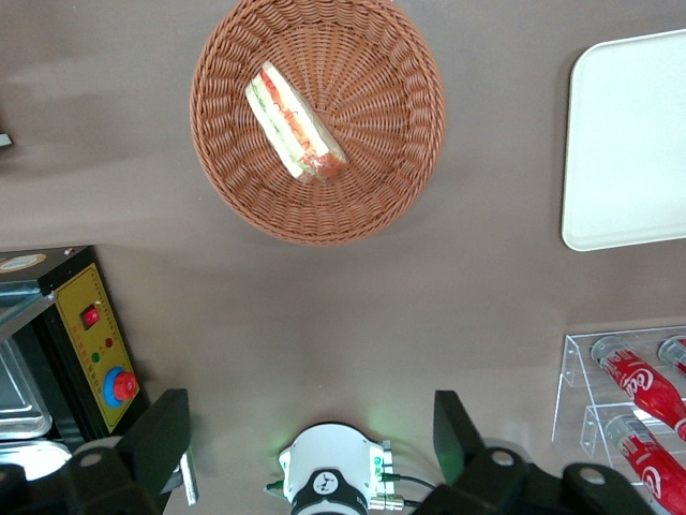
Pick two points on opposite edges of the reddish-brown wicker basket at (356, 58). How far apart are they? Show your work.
Actual size ≈ 29.1 cm
Opposite edges: (191, 122), (444, 122)
Apparent size = 444 - 191 = 253 px
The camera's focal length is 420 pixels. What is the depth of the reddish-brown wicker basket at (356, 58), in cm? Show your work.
Distance = focal length · actual size / apparent size = 420 · 29.1 / 253 = 48.3 cm
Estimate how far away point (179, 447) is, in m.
0.141
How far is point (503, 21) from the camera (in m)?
0.484
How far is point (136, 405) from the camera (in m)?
0.683
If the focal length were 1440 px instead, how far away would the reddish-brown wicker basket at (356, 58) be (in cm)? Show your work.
Distance = focal length · actual size / apparent size = 1440 · 29.1 / 253 = 165.6 cm
